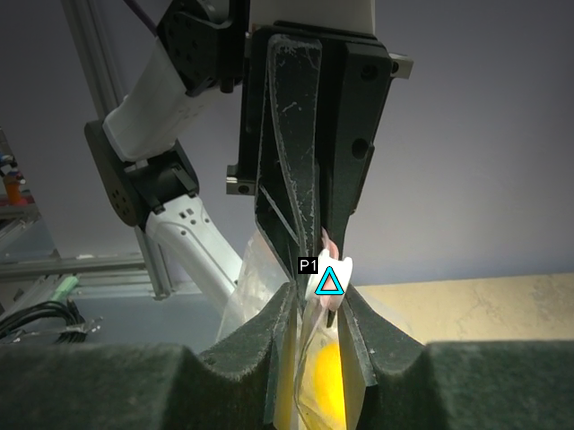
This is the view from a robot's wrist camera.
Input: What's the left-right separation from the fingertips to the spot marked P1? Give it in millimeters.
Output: 4mm to the right.
